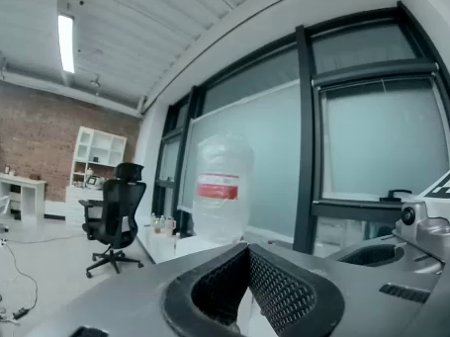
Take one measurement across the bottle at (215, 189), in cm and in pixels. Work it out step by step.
True size ~ 24.4 cm
Edge pixels: (195, 188), (250, 192)
Apparent size = sqrt((250 - 195)**2 + (192 - 188)**2) = 55 px
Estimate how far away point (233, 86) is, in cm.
167.4
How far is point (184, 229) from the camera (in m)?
1.922
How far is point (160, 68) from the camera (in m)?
2.040
